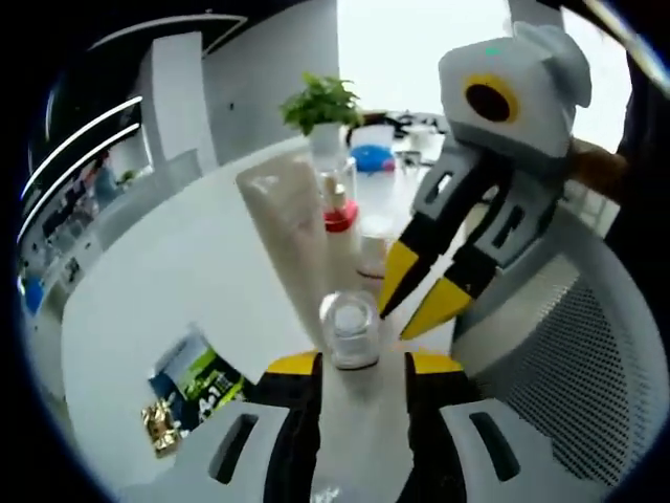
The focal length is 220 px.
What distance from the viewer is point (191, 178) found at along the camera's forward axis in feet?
4.607

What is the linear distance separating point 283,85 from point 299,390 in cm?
286.1

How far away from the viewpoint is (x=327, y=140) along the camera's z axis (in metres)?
0.846

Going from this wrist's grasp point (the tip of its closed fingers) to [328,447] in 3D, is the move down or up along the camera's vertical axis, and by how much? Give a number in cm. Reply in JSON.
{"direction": "down", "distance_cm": 11.0}

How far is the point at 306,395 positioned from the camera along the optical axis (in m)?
0.066

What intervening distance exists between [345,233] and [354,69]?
2.381 metres

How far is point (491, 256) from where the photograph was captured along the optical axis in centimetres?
9.8

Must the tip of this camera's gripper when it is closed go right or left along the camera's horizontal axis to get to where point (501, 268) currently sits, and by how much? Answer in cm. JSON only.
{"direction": "right", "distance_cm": 7.5}

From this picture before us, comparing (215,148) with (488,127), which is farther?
(215,148)

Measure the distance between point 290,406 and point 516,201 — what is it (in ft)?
0.453

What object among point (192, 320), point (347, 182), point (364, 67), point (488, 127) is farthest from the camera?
point (364, 67)

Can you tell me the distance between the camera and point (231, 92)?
1.952 metres

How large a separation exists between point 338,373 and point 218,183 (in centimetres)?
85.0

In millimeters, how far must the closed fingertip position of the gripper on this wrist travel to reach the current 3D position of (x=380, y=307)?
29

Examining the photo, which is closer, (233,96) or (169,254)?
(169,254)

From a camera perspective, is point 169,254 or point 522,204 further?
point 169,254

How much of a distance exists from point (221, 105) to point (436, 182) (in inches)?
132.19

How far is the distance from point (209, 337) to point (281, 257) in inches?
7.99

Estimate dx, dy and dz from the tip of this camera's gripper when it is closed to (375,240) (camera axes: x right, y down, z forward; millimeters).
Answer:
(16, -63, 32)

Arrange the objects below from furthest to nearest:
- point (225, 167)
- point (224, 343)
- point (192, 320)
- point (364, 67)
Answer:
point (364, 67) → point (225, 167) → point (192, 320) → point (224, 343)

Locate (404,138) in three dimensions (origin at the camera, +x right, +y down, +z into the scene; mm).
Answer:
(245, -606, 1002)

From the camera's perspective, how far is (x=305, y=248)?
0.129 meters

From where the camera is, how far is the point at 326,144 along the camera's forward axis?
2.799 ft

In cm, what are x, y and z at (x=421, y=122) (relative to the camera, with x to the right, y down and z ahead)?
(41.5, -86.9, 119.1)

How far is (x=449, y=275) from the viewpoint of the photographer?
11.1 cm

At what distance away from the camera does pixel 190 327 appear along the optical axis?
232 millimetres

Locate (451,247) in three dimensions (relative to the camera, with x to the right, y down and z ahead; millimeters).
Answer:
(149, -16, 327)
